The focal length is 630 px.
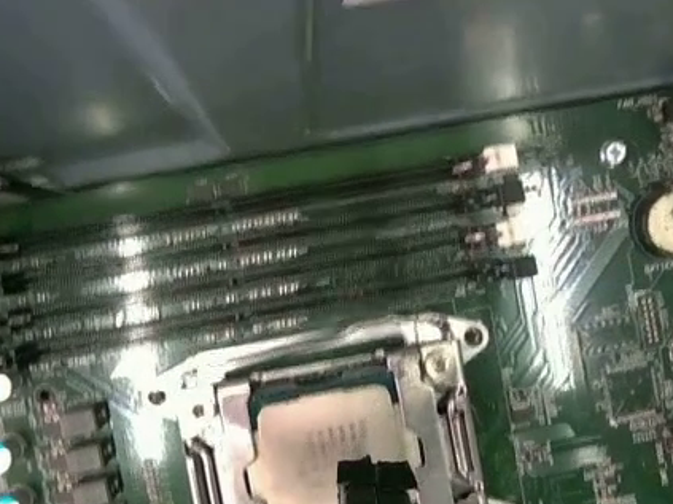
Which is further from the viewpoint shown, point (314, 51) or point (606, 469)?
point (606, 469)

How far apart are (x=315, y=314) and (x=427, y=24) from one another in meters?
0.104

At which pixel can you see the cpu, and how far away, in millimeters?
[314, 458], 180 millimeters

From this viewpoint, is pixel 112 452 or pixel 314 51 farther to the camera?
pixel 112 452

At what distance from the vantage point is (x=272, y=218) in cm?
18.5

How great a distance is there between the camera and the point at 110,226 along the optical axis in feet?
0.602

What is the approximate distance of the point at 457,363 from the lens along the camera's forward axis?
0.606 feet

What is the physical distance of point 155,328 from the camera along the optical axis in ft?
0.605

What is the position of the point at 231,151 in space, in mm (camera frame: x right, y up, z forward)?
(-30, 28, 179)

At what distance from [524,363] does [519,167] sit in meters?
0.059

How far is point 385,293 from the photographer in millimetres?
187

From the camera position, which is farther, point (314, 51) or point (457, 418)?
point (457, 418)

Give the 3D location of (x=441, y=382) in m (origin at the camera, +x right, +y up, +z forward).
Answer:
(0.031, -0.038, 0.184)

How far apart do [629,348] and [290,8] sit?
158 mm

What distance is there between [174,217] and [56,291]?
0.131ft

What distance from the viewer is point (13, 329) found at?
175mm

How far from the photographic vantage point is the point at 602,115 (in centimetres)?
19.1

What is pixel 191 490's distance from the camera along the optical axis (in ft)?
0.606
